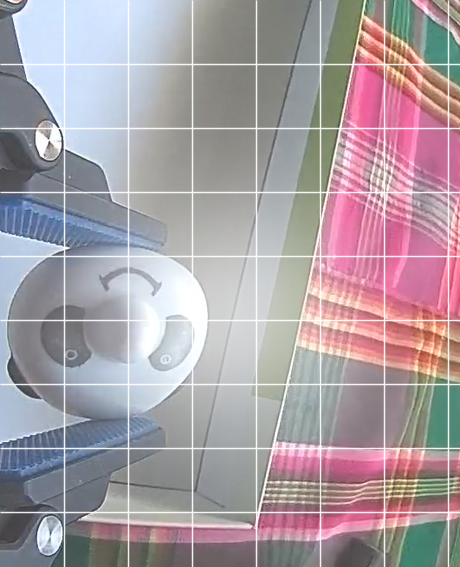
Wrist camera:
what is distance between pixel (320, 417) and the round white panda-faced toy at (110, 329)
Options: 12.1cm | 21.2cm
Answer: 12.1cm
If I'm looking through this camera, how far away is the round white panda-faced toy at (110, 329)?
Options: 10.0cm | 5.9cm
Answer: 10.0cm
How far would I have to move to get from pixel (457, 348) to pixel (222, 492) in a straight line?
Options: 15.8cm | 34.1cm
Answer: 15.8cm
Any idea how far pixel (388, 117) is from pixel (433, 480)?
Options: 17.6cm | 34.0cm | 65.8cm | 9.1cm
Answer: 17.6cm
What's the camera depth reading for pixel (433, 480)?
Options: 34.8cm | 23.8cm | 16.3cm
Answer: 23.8cm
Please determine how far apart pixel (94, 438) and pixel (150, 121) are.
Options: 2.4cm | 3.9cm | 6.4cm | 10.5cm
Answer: 10.5cm
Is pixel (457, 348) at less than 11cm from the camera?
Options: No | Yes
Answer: No
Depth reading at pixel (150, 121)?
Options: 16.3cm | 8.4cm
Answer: 16.3cm
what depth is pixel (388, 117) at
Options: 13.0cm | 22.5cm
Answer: 22.5cm
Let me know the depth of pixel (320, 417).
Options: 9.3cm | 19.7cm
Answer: 19.7cm
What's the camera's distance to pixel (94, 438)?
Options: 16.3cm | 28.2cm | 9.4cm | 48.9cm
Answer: 9.4cm
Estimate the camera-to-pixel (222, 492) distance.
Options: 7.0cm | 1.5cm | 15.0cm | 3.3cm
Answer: 15.0cm
